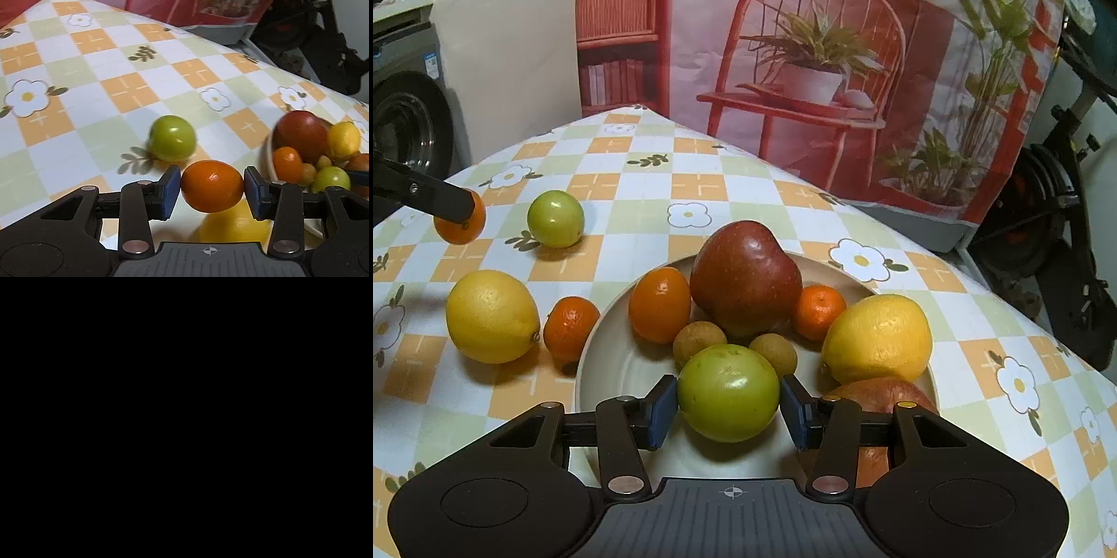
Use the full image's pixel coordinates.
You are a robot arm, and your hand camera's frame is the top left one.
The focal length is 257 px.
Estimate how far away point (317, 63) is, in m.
1.287
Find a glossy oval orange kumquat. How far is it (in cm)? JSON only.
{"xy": [213, 185], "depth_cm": 14.1}
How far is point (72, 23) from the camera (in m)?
0.336
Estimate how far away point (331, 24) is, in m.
1.134
